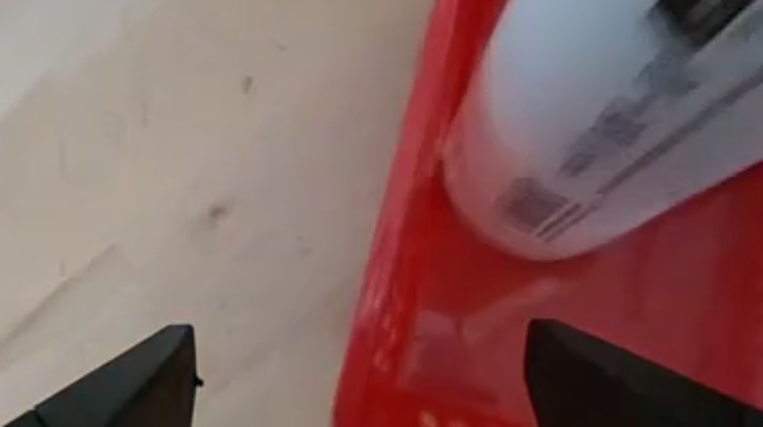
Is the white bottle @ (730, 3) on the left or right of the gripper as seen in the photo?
right
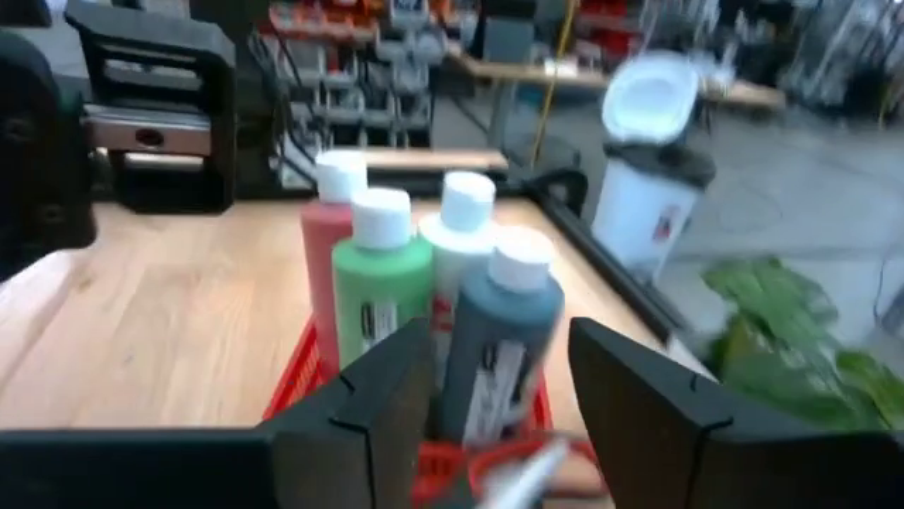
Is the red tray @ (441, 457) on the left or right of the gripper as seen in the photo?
left
